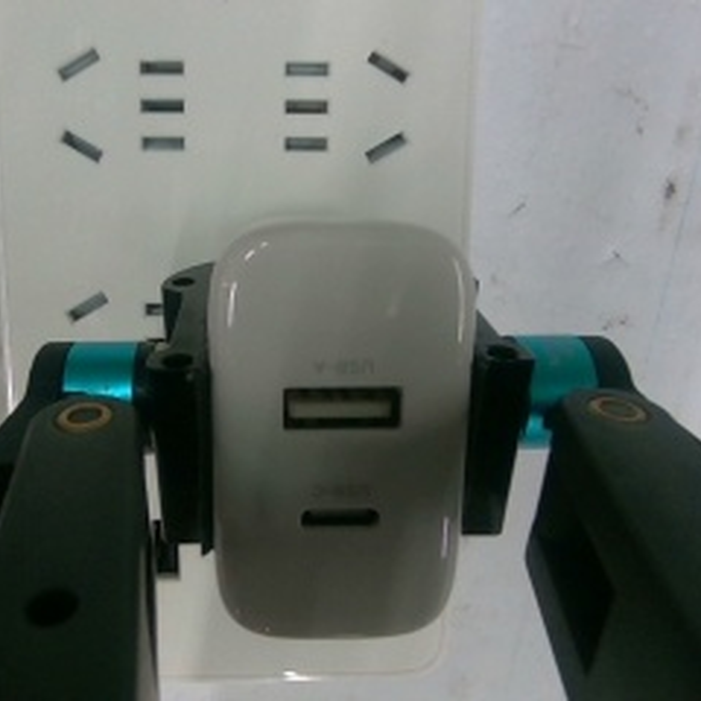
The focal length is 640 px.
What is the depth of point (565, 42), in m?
0.139
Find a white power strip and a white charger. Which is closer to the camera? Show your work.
White power strip: pixel (200, 118), depth ≈ 11.2 cm
White charger: pixel (343, 299), depth ≈ 8.6 cm
Comparison: 8.6 < 11.2
Closer to the camera: white charger
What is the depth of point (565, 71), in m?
0.140
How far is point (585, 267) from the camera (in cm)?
14.6
